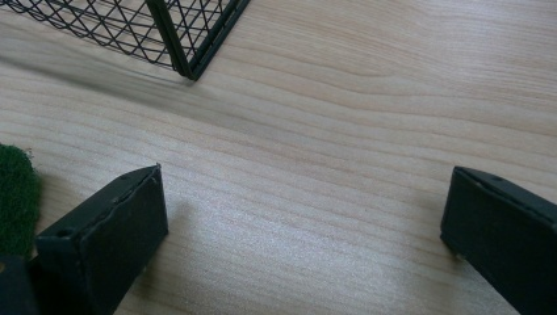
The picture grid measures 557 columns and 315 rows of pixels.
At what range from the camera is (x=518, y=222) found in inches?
2.37

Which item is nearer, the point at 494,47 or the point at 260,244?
the point at 260,244

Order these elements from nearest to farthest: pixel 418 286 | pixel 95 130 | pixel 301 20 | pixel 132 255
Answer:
1. pixel 132 255
2. pixel 418 286
3. pixel 95 130
4. pixel 301 20

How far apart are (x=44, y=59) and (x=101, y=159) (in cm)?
6.7

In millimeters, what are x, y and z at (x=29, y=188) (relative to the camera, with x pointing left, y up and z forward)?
(83, -10, 95)

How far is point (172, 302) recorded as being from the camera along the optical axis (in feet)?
0.282

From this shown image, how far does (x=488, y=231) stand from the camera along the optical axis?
0.223 feet

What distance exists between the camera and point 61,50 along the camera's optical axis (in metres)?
0.135

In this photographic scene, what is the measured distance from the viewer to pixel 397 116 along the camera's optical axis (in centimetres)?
11.6

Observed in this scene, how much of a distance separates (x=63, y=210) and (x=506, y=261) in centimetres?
13.1

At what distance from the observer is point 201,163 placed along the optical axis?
0.107 metres

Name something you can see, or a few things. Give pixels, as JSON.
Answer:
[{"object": "basket", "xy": [191, 59]}]

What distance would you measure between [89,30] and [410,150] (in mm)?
154

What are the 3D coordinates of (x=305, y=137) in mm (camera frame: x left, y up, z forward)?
(-11, 8, 112)

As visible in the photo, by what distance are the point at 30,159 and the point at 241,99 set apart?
0.084 meters

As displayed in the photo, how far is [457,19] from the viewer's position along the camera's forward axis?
142 millimetres

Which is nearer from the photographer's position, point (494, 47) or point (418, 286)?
point (418, 286)

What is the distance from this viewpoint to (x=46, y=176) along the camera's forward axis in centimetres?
10.5
